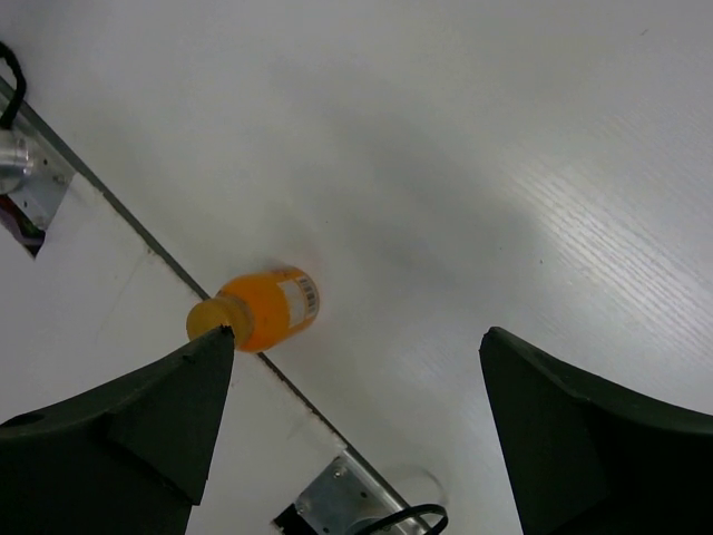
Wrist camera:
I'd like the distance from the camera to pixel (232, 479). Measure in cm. 45.6 centimetres
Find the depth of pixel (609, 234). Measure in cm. 31.4 centimetres
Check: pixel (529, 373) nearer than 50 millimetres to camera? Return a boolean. false
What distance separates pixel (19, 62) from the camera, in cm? 48.9 centimetres
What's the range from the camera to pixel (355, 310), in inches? 15.3 inches
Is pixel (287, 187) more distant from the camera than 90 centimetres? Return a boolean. false
